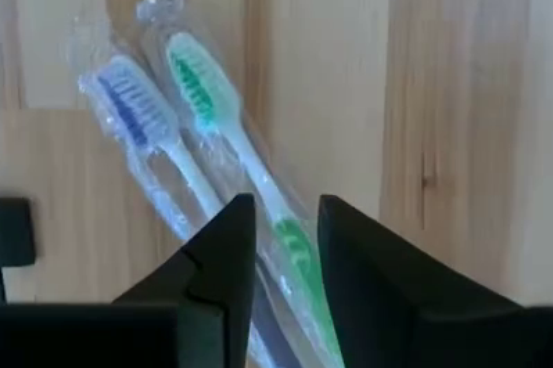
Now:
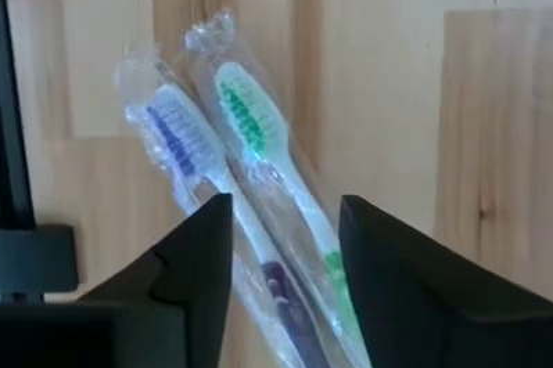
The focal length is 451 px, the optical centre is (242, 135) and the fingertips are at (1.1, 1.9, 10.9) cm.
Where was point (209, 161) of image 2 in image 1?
[162, 131]
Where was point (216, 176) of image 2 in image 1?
[169, 146]
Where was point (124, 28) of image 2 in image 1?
out of view
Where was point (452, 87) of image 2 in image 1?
[397, 60]
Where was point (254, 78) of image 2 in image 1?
[204, 48]
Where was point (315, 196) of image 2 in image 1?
[266, 165]
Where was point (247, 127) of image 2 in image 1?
[198, 98]
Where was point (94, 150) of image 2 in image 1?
[48, 120]
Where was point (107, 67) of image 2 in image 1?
[58, 38]
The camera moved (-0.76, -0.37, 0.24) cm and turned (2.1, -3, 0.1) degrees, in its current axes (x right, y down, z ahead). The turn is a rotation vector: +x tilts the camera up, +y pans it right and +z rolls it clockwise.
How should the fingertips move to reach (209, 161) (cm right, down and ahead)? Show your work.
Match in image 1: (162, 131)
Lens distortion: small
Without the rotation = (162, 131) rotated by (-2.1, 3, -0.1) degrees = (186, 148)
Parallax in x = 186 - 209 = -23 px
Pixels from centre = 186 - 242 = -56 px
Depth = (focal length · move right - pixels from centre · move ahead) / parallax = (451 · (-0.76) - (-56) · 0.24) / (-23) = (-342.76 - (-13.44)) / (-23) = -329.32 / (-23) = 14.3 cm
Right of the camera = (x - centre x) · depth / focal length = (209 - 242) · 14.3 / 451 = -1.0 cm
Down from the camera = (y - centre y) · depth / focal length = (161 - 135) · 14.3 / 451 = 0.8 cm
From the fingertips = (right, down, depth) - fingertips = (-1.0, 0.8, 14.3) - (1.1, 1.9, 10.9) = (-2.1, -1.1, 3.4) cm
Would the fingertips close on that exact spot? no
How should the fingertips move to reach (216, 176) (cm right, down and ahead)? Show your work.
Match in image 1: (169, 146)
Lens distortion: small
Without the rotation = (169, 146) rotated by (-2.1, 3, -0.1) degrees = (193, 163)
Parallax in x = 193 - 216 = -23 px
Pixels from centre = 193 - 242 = -49 px
Depth = (focal length · move right - pixels from centre · move ahead) / parallax = (451 · (-0.76) - (-49) · 0.24) / (-23) = (-342.76 - (-11.76)) / (-23) = -331 / (-23) = 14.4 cm
Right of the camera = (x - centre x) · depth / focal length = (216 - 242) · 14.4 / 451 = -0.8 cm
Down from the camera = (y - centre y) · depth / focal length = (176 - 135) · 14.4 / 451 = 1.3 cm
From the fingertips = (right, down, depth) - fingertips = (-0.8, 1.3, 14.4) - (1.1, 1.9, 10.9) = (-1.9, -0.6, 3.5) cm
Would the fingertips close on that exact spot? no
